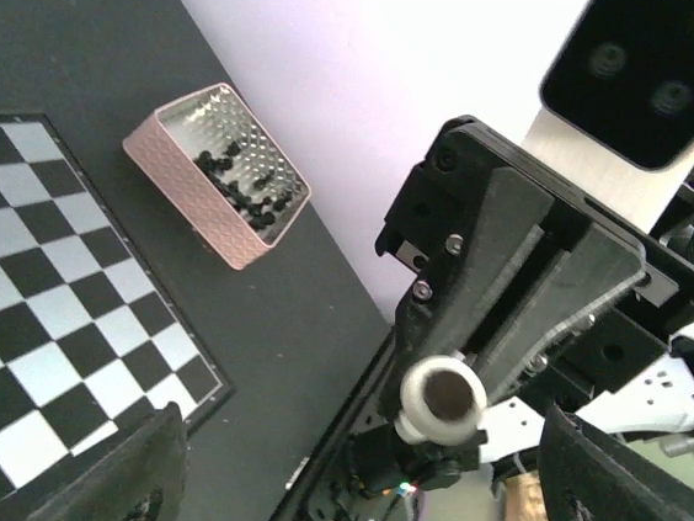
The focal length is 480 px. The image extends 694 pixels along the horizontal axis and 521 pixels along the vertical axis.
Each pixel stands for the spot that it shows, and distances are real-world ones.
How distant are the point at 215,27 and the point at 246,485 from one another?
26.08 inches

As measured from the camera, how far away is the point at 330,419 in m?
0.52

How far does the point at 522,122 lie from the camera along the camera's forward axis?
0.65 m

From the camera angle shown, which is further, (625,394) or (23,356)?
(625,394)

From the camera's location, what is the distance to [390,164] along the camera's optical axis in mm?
721

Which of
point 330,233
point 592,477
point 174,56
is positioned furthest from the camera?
point 330,233

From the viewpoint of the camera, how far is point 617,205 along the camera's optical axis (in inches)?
6.05

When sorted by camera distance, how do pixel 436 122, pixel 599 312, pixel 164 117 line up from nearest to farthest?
pixel 599 312 → pixel 164 117 → pixel 436 122

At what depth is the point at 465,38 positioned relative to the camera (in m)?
0.64

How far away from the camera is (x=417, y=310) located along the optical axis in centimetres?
15.6

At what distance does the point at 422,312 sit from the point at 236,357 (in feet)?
1.09

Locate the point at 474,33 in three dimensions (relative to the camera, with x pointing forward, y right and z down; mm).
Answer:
(638, 169, -301)

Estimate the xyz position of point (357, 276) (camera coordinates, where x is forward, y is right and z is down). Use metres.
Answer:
(0.736, 0.016, 0.025)

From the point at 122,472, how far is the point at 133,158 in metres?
0.45

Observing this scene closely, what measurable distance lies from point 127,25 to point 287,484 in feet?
1.76

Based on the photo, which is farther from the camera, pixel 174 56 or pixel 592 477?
pixel 174 56

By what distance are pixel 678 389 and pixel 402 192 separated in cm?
37.9

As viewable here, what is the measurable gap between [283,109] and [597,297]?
695mm

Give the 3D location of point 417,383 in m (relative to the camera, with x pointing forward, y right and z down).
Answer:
(0.089, 0.013, 0.023)

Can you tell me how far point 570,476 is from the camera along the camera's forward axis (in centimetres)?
8.0

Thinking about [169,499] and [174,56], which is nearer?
[169,499]

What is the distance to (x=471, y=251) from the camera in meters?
0.12

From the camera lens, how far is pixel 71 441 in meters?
0.29
